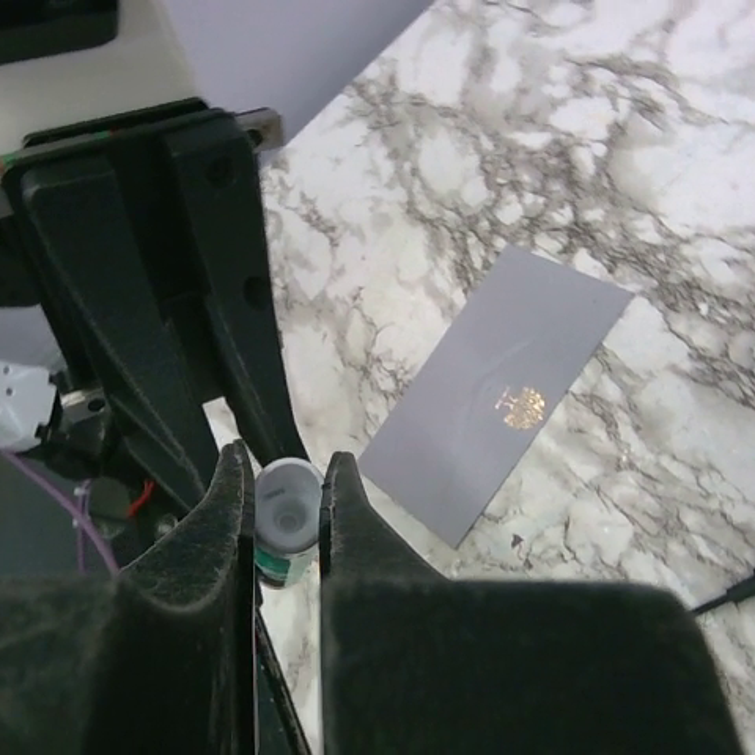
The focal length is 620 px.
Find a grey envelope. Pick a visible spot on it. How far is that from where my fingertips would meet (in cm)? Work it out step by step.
Where the fingertips would meet: pixel (304, 462), depth ~ 14.9 cm
Grey envelope: pixel (510, 354), depth ~ 46.7 cm
Forward = object depth - fingertip depth = 46.7 - 14.9 = 31.8 cm
Right of the fingertips ~ 14.3 cm
Down from the fingertips ~ -4.0 cm
Total distance = sqrt(forward**2 + right**2 + down**2) = sqrt(31.8**2 + 14.3**2 + (-4.0)**2) = 35.1 cm
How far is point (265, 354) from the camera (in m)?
0.170
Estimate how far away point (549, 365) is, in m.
0.447
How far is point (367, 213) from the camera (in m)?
0.606
